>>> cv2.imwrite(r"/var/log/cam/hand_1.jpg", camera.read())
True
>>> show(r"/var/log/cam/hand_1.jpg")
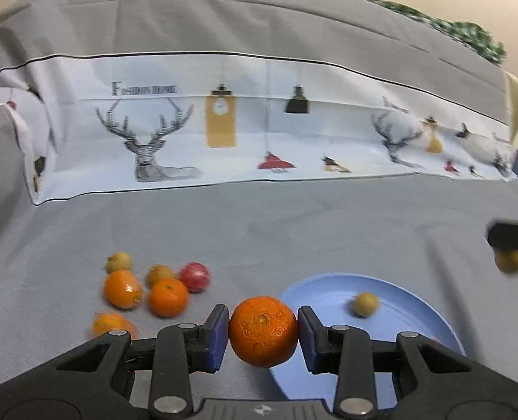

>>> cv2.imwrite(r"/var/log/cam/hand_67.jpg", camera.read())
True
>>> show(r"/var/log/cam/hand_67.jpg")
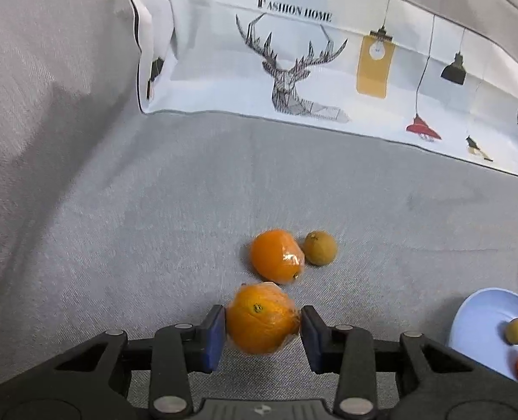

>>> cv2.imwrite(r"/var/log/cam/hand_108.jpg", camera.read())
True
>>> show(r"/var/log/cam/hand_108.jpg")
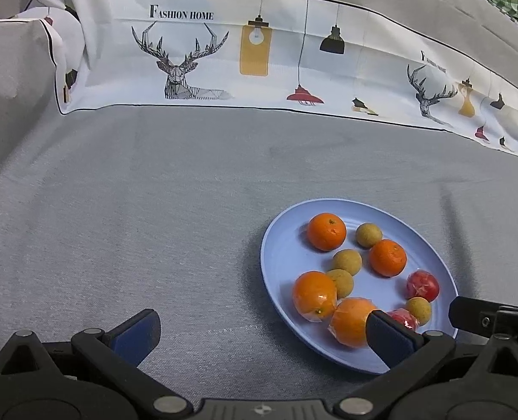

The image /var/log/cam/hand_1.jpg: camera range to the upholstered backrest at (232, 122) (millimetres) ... 637
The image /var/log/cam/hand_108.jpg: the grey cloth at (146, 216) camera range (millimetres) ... 300
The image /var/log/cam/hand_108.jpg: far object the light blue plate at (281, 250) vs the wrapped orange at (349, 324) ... light blue plate
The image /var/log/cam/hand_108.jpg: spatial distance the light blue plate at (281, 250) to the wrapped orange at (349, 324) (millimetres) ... 100
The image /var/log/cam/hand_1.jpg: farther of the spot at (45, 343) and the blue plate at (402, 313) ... blue plate at (402, 313)
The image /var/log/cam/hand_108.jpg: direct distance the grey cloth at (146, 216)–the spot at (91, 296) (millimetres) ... 103
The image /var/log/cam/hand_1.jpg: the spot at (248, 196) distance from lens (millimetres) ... 518
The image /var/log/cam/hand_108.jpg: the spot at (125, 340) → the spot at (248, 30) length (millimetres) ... 628
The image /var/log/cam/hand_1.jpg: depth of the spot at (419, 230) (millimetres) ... 499
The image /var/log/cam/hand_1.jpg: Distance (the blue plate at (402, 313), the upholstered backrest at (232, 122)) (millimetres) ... 487
